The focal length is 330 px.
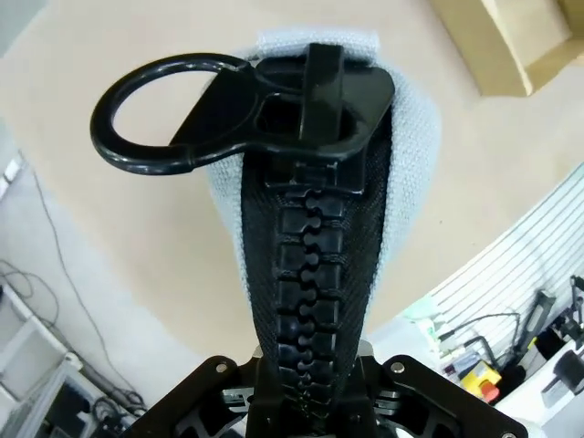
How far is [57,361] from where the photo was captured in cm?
119.2

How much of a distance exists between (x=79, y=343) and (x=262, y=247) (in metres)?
1.639

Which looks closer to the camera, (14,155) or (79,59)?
(79,59)

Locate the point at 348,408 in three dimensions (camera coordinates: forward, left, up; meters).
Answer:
(0.082, -0.016, -0.051)

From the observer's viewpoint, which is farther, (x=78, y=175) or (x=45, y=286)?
(x=45, y=286)

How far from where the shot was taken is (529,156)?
37.4 cm

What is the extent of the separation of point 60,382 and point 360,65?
1.673m

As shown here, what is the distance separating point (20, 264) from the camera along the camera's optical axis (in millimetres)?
1111

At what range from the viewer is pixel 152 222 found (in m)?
0.356

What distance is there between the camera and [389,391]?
0.304 ft

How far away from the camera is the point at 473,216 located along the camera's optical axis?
393mm

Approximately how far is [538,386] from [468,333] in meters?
0.310

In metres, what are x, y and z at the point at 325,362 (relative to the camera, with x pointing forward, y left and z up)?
(0.075, -0.008, -0.033)

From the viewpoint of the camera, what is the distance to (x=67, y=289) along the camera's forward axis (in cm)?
116.8

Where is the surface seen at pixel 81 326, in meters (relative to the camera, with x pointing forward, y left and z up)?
(1.228, 0.944, -0.458)

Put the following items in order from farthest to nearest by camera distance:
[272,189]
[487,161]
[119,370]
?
1. [119,370]
2. [487,161]
3. [272,189]

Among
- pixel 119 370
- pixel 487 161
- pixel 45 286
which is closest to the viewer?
pixel 487 161

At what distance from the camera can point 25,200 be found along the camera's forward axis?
40.61 inches

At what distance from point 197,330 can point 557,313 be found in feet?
2.971

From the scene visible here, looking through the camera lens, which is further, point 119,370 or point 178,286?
point 119,370

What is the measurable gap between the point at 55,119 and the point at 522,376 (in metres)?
1.074

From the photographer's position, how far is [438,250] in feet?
1.323
